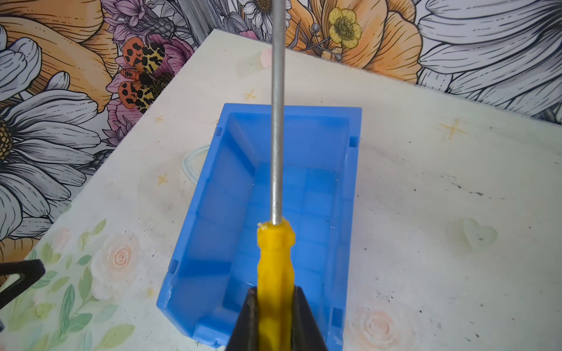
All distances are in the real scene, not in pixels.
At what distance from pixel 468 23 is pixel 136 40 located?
1.847ft

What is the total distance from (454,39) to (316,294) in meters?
0.356

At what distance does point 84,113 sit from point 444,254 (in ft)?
2.093

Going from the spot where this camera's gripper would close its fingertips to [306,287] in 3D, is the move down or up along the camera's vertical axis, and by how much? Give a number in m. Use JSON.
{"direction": "down", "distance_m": 0.072}

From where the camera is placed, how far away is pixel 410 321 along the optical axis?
0.712 ft

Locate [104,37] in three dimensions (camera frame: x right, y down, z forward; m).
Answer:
(-0.324, -0.259, 0.371)

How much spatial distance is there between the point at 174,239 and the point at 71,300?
7.57 inches

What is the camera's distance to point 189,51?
20.14 inches

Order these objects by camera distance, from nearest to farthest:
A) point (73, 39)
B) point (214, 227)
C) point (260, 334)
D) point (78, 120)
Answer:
point (260, 334)
point (214, 227)
point (73, 39)
point (78, 120)

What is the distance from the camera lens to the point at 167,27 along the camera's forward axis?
44.8 centimetres

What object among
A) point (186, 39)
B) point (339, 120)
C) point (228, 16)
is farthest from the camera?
point (186, 39)

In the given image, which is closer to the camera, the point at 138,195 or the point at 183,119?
the point at 138,195

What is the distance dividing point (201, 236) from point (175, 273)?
3.8cm

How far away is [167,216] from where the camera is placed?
0.328 meters

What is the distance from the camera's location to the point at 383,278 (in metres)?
0.236

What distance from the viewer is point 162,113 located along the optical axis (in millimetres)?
414

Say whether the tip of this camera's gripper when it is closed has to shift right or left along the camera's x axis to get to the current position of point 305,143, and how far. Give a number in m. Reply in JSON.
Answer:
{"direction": "right", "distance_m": 0.038}

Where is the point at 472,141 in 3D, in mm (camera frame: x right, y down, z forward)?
(264, -54, 264)

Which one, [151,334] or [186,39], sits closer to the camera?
[151,334]

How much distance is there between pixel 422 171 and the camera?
26.5 centimetres

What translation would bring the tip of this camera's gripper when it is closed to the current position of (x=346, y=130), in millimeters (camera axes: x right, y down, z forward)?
(72, -101, 103)

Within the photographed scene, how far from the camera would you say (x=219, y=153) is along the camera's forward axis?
0.214m

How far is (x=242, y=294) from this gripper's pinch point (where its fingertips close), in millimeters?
193

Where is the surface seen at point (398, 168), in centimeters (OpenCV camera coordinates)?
(17.0, -2.0, 27.3)

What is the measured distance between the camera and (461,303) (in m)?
0.213

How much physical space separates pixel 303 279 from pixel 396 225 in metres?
0.136

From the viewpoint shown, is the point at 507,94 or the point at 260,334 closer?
the point at 260,334
